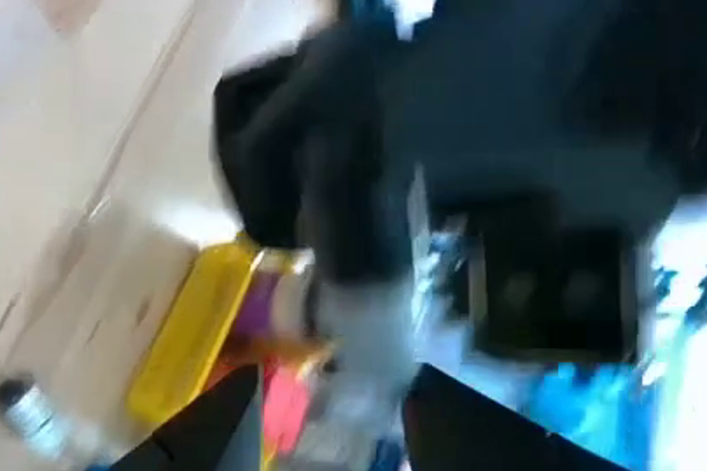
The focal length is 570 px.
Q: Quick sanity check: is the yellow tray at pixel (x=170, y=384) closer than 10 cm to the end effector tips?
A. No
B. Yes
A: A. No
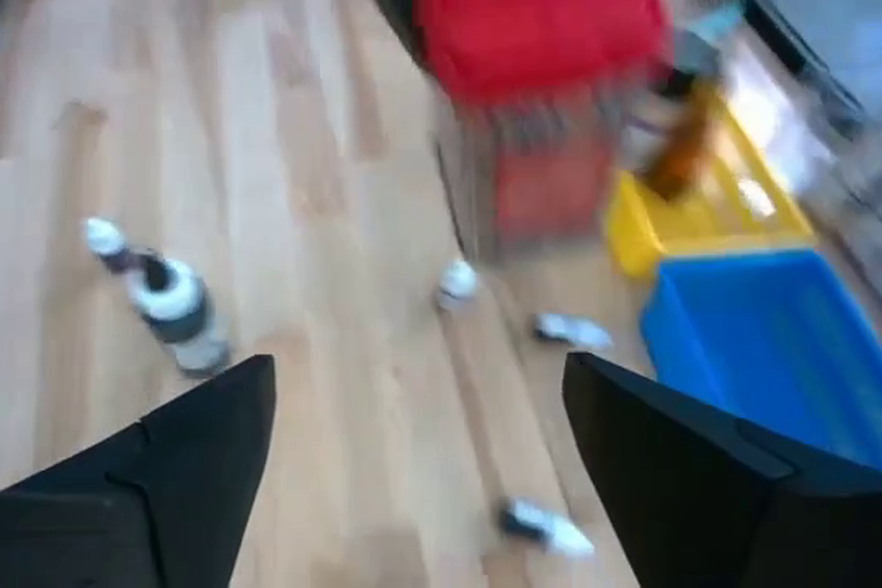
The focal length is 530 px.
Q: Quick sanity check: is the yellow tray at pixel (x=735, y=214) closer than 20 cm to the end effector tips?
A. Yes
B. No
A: B. No
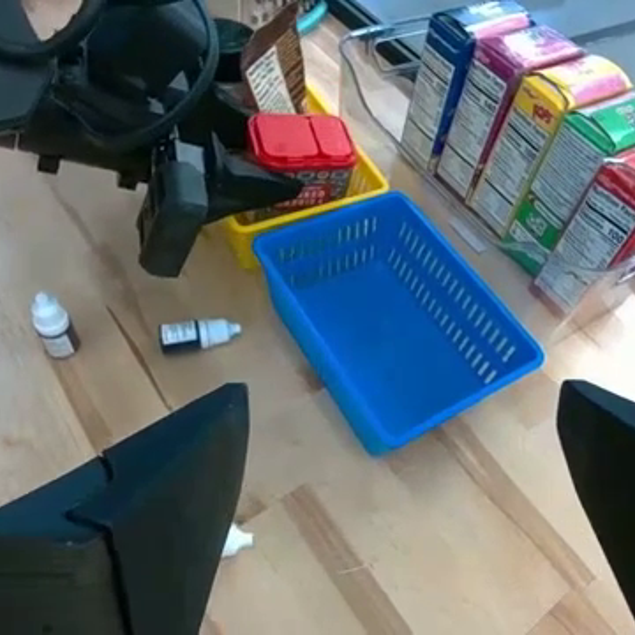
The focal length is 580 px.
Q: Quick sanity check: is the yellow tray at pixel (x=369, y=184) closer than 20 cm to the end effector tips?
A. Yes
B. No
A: B. No
